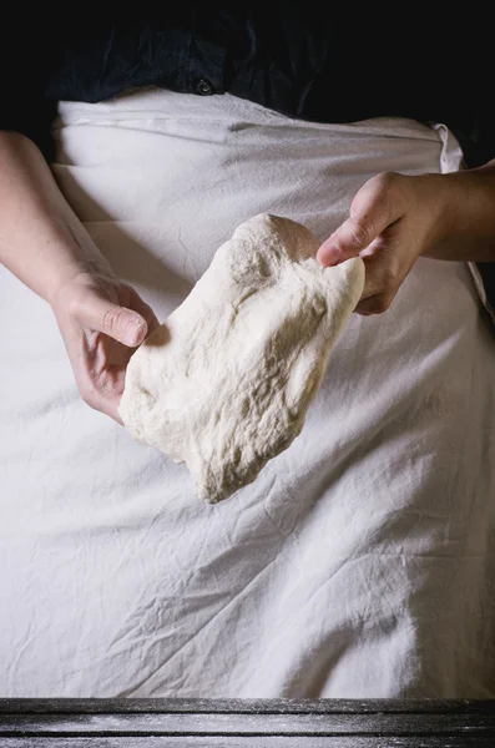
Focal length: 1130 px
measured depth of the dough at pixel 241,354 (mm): 895
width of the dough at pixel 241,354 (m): 0.130
